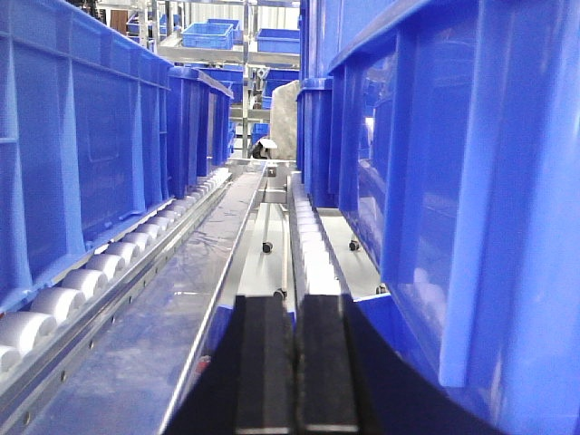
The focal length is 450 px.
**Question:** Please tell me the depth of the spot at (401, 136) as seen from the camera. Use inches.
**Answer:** ~9.6 inches

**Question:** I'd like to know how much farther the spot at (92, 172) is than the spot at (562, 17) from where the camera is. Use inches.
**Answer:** ~8.8 inches

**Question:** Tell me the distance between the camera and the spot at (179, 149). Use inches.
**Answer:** ~22.7 inches

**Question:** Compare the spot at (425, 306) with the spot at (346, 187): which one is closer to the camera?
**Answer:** the spot at (425, 306)

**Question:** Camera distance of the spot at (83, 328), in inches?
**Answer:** ~11.3 inches

